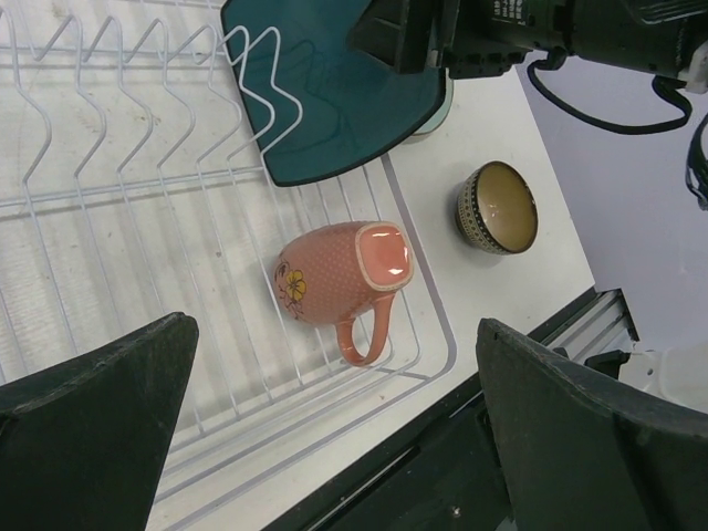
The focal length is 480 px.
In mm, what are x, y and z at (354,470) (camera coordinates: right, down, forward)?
(0, 193, 446)

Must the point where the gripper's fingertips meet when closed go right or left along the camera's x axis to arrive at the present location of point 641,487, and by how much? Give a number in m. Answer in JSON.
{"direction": "right", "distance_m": 0.045}

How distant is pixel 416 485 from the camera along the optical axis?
1.577ft

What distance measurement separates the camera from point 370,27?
11.99 inches

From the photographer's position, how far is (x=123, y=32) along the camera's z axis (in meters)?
0.397

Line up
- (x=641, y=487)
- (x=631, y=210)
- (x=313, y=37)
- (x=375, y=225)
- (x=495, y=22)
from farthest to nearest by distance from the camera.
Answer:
(x=631, y=210) > (x=313, y=37) > (x=375, y=225) > (x=495, y=22) > (x=641, y=487)

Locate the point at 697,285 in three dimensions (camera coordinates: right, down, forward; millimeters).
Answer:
(505, 30, 700)

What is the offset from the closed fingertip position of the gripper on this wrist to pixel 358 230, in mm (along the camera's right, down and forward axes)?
(10, -43, 183)

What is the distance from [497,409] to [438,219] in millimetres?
463

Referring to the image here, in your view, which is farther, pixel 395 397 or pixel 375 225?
pixel 395 397

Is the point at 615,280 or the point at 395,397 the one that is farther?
the point at 615,280

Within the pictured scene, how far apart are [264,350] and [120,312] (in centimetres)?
12.1

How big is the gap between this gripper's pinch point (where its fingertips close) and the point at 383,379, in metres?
0.332

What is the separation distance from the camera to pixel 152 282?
36.7 cm

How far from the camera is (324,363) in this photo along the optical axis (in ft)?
1.462

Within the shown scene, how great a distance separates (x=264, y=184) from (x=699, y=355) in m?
0.416

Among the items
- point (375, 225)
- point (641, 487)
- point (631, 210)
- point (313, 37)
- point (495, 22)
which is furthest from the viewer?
point (631, 210)

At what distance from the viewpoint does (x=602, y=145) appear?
73.6 cm

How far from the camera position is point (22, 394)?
8.2 centimetres

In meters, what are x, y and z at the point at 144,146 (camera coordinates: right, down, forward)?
(-0.171, -0.097, 0.388)

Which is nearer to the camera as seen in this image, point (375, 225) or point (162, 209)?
point (375, 225)

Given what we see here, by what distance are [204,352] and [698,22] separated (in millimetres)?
364

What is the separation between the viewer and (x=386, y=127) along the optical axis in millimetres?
355

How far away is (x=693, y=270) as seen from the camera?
2.293 feet

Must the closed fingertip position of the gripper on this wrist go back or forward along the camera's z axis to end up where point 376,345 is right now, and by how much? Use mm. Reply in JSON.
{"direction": "forward", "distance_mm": 213}

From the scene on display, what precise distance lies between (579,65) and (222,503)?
0.750 m

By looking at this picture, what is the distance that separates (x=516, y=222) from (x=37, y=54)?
503 millimetres
